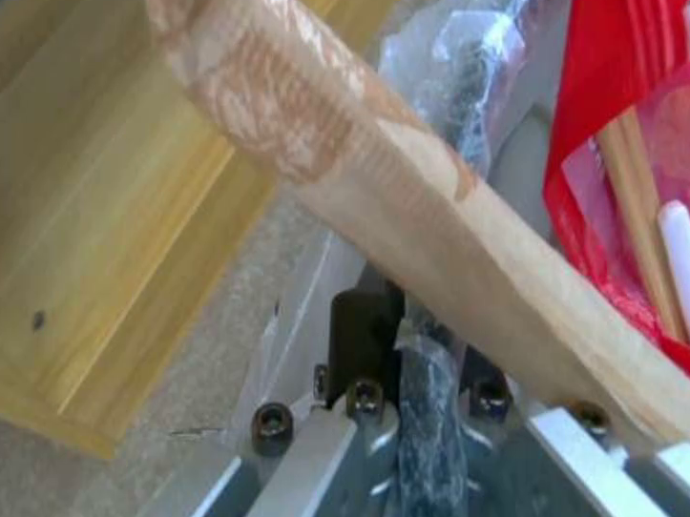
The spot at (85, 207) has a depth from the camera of 46.1cm.
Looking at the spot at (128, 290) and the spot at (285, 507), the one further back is the spot at (128, 290).
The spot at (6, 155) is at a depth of 50.3cm.
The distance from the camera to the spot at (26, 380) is 39.2cm.
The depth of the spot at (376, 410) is 10.1cm.
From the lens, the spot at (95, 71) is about 53.2cm away.
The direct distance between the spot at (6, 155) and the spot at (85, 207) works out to 12.4cm.
